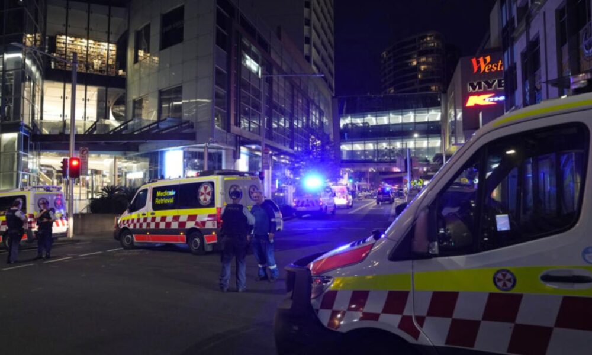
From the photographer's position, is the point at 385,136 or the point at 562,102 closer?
the point at 562,102

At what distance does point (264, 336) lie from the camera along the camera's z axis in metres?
5.07

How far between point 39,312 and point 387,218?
19402 mm

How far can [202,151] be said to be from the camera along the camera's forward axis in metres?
27.7

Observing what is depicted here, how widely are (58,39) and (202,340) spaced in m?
39.3

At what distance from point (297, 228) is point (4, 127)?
19.4 metres

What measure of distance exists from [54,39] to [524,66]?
3653 cm

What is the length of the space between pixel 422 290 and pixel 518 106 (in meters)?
19.6

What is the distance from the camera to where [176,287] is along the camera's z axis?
7.73m

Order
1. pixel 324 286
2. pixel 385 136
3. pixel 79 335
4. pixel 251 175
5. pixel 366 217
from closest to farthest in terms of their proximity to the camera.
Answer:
pixel 324 286
pixel 79 335
pixel 251 175
pixel 366 217
pixel 385 136

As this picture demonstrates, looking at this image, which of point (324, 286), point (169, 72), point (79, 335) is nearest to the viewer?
point (324, 286)

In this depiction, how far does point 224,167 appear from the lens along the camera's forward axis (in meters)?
28.3

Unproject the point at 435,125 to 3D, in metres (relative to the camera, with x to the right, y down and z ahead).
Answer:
(22.01, -8.18, 65.25)

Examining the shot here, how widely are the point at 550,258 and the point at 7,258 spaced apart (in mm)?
13581

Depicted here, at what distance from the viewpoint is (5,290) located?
25.4 ft

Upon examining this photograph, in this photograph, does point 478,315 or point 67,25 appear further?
point 67,25

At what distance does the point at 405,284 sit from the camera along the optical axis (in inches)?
107

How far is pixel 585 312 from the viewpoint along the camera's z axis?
2207mm

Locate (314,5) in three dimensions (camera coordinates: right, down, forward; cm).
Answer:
(342, -3255, 7825)

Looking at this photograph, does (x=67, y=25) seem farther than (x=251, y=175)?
Yes

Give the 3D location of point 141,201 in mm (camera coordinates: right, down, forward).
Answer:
(-5132, 795, 13703)

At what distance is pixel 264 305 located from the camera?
6473 mm

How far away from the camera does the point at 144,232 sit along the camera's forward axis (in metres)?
13.3
